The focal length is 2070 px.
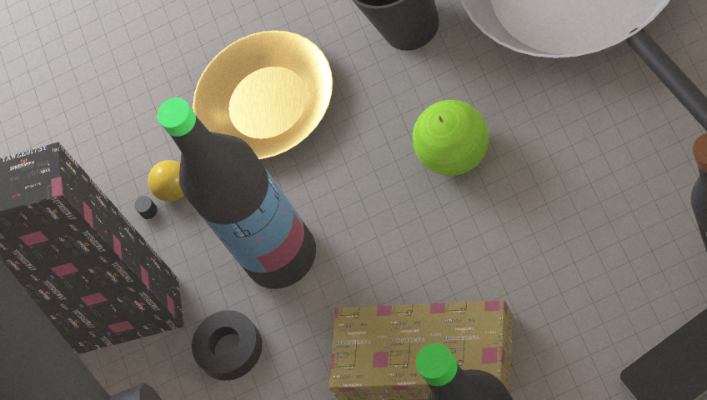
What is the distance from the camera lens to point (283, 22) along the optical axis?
7.232 feet

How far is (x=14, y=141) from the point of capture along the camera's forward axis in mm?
2237

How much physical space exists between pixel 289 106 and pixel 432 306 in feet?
1.008

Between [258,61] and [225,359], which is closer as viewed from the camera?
[225,359]

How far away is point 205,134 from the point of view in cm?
185.4

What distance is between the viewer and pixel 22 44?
2293mm

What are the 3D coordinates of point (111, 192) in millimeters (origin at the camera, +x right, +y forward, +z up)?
(-254, 2171, 7)

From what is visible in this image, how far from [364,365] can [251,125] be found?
1.076 ft

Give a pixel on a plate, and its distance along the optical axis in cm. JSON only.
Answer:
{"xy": [265, 91], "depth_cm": 216.7}

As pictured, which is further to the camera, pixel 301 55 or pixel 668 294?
pixel 301 55

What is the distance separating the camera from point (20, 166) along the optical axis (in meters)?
1.843

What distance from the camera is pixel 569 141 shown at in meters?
2.042

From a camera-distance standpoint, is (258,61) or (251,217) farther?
(258,61)

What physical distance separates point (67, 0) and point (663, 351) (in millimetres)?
806

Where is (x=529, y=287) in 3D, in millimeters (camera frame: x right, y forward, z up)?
(169, 1984, -83)

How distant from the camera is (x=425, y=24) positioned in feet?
6.920

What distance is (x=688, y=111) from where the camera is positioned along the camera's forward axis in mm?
2019

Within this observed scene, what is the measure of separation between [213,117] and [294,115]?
87 mm

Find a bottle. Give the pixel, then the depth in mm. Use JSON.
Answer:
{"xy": [239, 200], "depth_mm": 1905}
